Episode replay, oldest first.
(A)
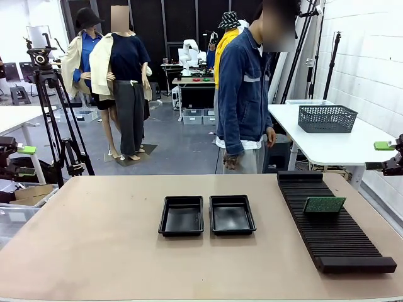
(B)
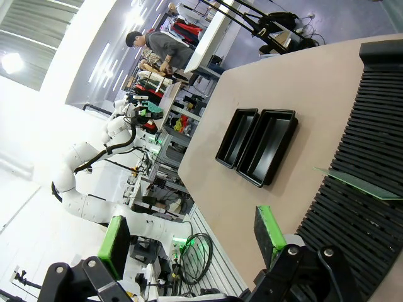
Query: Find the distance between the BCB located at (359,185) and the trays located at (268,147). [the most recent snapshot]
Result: Approximately 0.31 m.
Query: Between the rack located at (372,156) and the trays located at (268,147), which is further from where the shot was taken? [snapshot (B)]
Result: The farther one is the trays.
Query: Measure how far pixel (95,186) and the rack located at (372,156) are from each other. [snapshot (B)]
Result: 2.78 m
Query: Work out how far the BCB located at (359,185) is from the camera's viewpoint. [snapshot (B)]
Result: The camera is 0.27 m from the BCB located at (359,185).
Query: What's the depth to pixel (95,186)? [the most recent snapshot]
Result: The depth is 2.56 m.
